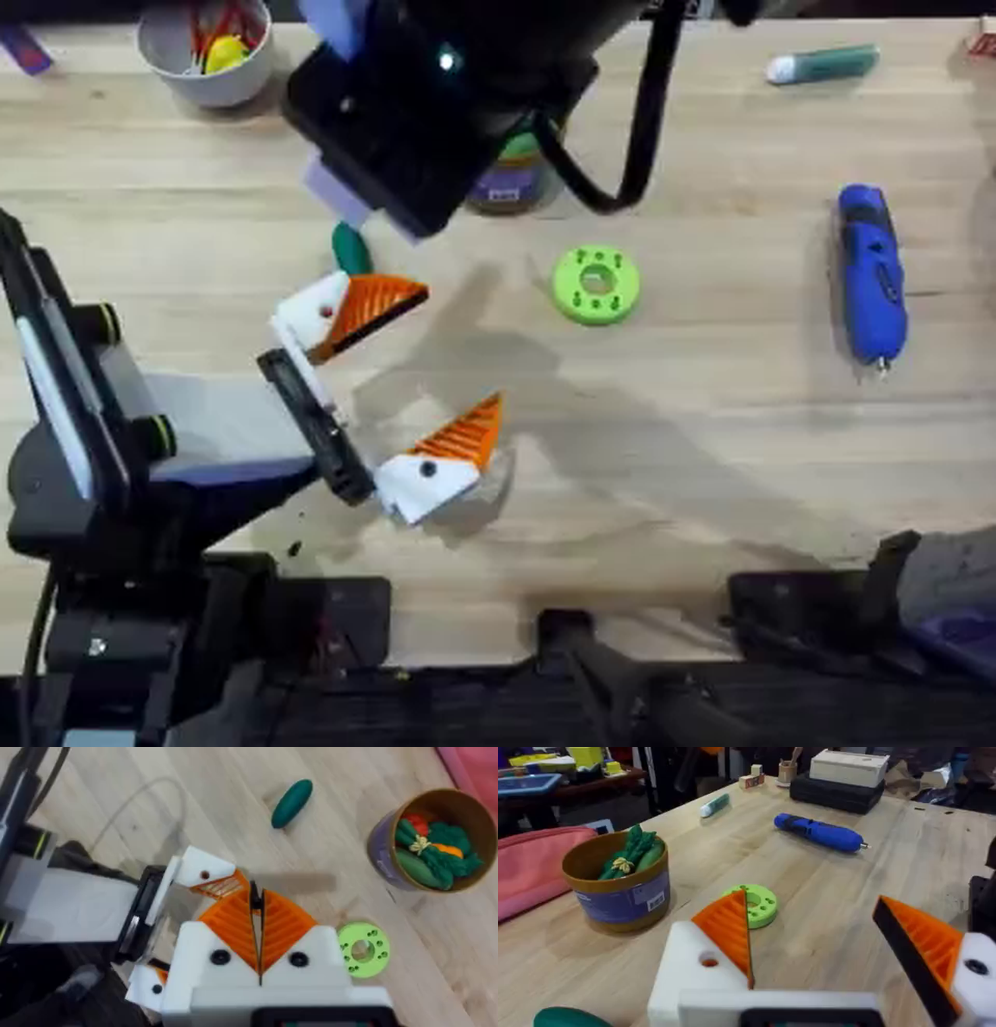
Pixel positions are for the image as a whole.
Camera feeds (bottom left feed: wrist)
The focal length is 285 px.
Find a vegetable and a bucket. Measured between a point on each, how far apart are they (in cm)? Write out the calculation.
Vegetable: at (292, 804), depth ≈ 43.6 cm
Bucket: at (431, 835), depth ≈ 40.6 cm
Difference in the image plane ≈ 20.3 cm
Depth difference = 43.6 - 40.6 = 3.0 cm
Straight-line distance = √(difference in the image plane² + depth difference²) = √(20.3² + 3.0²) = 20.5 cm
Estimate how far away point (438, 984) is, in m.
0.47
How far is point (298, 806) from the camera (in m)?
0.44
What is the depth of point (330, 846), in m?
0.47
